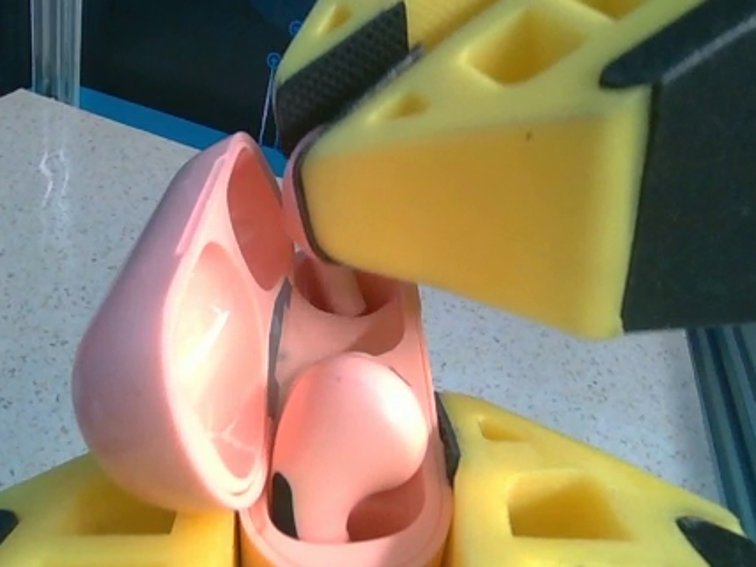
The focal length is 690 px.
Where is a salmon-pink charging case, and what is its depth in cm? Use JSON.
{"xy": [174, 392], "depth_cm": 5.4}
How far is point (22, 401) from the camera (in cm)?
39.8
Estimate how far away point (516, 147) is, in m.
0.067
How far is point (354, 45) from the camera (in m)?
0.092
